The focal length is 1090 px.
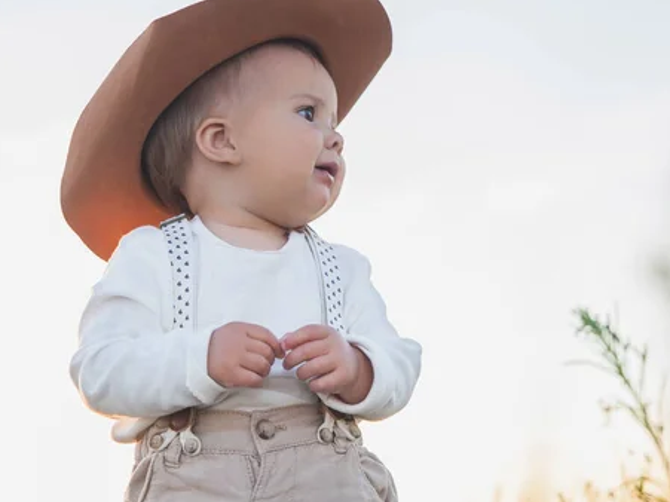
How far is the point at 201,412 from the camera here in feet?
8.01

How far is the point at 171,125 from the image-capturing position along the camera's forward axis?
287cm

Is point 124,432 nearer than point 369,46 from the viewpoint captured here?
Yes

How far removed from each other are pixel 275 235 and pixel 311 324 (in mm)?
425

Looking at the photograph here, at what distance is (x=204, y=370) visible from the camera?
2.30 m

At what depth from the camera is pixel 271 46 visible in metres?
2.83

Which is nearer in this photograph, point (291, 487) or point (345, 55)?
point (291, 487)

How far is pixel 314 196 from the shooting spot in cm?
271

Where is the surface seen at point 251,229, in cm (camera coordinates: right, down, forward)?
(-21, -5, 273)

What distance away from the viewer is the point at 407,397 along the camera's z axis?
8.61 ft

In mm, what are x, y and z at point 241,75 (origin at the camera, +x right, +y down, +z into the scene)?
(-239, -450, 2791)

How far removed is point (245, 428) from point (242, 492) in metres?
0.14

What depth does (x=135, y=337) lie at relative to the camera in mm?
2443

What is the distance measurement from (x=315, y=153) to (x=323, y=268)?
284 mm

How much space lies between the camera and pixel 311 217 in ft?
9.06

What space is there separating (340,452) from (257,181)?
0.70m

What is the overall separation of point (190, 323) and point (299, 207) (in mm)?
425

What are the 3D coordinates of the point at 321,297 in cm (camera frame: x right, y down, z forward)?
(-3, 11, 264)

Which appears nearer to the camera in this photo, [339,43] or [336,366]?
[336,366]

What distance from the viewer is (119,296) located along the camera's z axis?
249 cm

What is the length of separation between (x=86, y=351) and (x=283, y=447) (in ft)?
1.59
